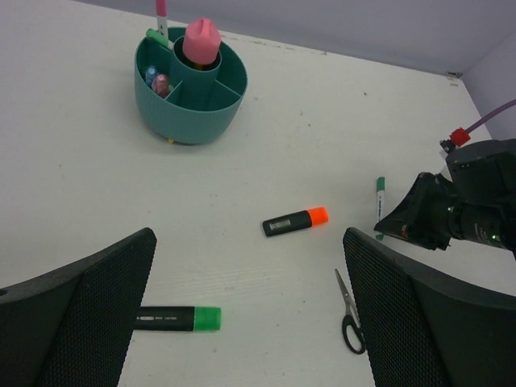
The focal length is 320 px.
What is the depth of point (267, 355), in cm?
38.8
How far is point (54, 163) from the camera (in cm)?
39.4
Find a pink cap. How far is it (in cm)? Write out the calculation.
Location: (201, 43)
Endpoints: (185, 37), (220, 44)
Span in pixels = √((220 − 185)² + (44 − 37)²) = 36 px
Actual span ≈ 4.1 cm
Depth = focal length × actual span ÷ span in pixels = 320 × 4.1 ÷ 36 = 36.4 cm
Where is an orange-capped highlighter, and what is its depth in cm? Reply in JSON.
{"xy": [314, 217], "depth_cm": 47.8}
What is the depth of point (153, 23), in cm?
54.9
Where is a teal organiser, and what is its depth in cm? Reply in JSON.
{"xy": [201, 96], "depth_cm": 42.7}
